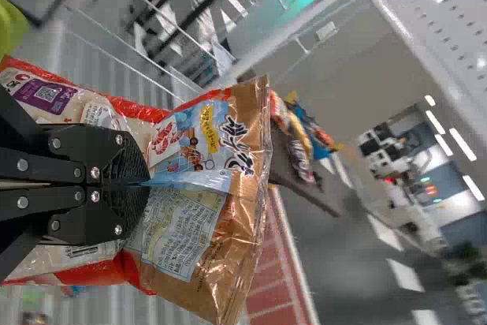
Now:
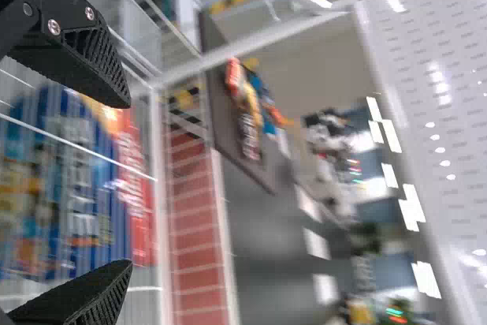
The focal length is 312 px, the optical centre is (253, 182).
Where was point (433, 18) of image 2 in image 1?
out of view
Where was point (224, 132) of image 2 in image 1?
[275, 159]
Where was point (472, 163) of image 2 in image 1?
out of view
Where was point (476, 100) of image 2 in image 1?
out of view
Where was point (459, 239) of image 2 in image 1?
out of view
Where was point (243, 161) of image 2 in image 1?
[300, 185]
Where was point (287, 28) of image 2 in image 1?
[298, 15]
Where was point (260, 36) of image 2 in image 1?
[276, 30]
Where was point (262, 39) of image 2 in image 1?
[278, 31]
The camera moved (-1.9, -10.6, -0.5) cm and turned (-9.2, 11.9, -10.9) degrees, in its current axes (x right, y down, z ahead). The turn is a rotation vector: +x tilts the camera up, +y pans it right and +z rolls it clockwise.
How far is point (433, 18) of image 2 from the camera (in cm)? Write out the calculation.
Same point in image 1: out of view, so can't triangulate
Depth ≈ 37.9 cm
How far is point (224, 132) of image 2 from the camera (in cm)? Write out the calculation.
Same point in image 1: (275, 159)
Lens distortion: small
With the camera's turn undone = (275, 159) rotated by (9.2, -11.9, 10.9) degrees = (219, 106)
Shift in y = 106 - 132 = -26 px
Pixels from centre = 106 - 182 = -76 px
Depth = (focal length × move down - pixels from centre × move ahead) / shift = (312 × (-10.6) - (-76) × (-0.5)) / (-26) = (-3307.2 - 38) / (-26) = -3345.2 / (-26) = 128.7 cm
